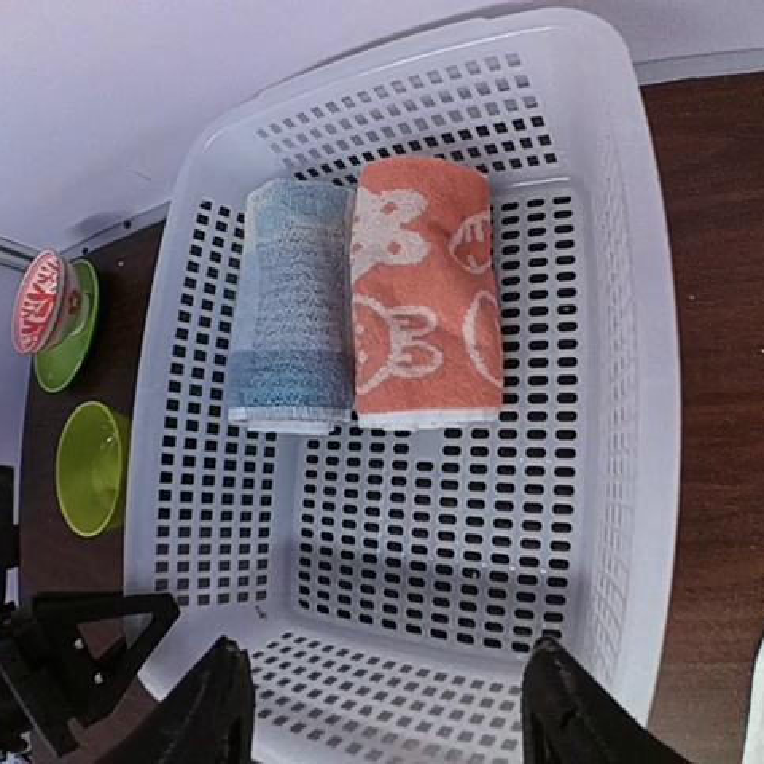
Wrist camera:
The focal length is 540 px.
Which one is more in the foreground, the white basket at (387, 572) or the orange towel at (422, 277)?
Answer: The orange towel
What's the distance between the blue towel at (292, 343) and the green bowl at (97, 433)? Spell it out.
Answer: Two hundred sixty-four millimetres
Which one's further back, the blue towel at (292, 343) or the green bowl at (97, 433)?
Answer: The green bowl
